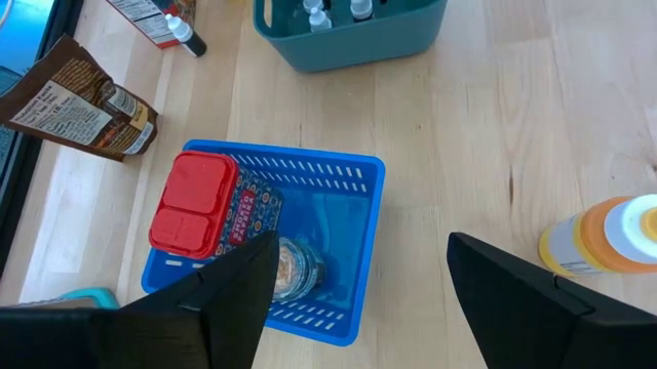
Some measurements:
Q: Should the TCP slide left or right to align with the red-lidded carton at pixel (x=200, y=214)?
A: left
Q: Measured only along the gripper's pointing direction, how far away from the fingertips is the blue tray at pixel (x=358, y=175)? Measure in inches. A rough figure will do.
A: 5
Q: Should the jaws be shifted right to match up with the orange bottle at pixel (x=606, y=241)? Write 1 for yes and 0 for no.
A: 1
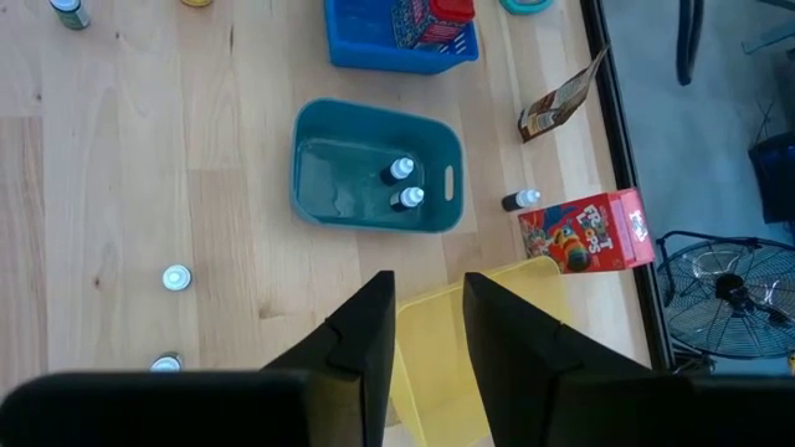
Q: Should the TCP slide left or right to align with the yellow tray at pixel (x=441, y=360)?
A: right
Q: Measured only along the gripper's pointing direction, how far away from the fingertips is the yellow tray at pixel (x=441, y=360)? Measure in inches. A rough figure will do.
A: 9
